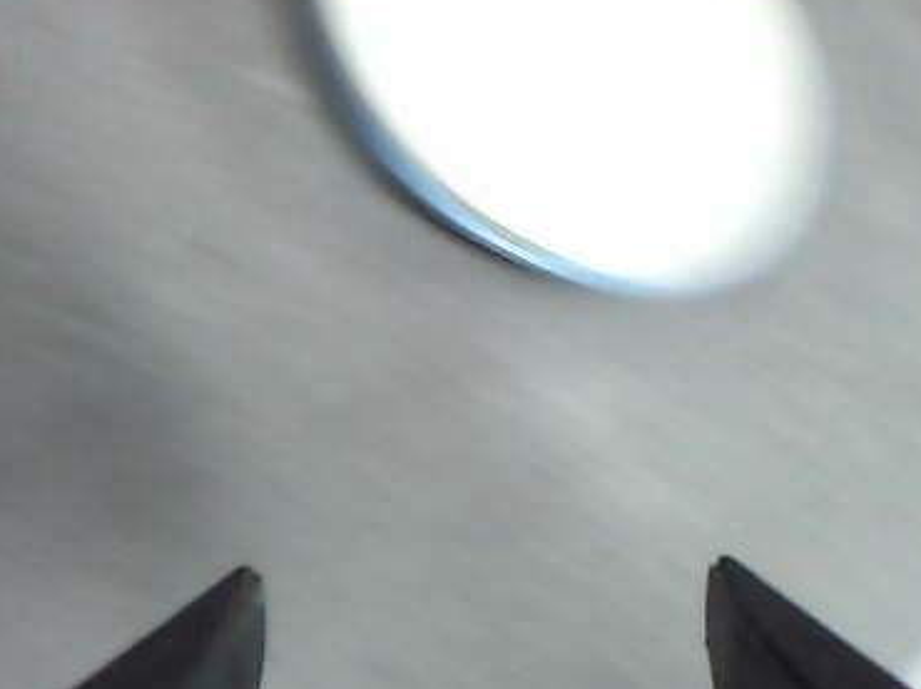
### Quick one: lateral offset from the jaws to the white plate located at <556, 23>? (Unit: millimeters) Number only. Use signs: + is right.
26

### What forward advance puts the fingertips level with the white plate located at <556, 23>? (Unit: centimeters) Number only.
35.7

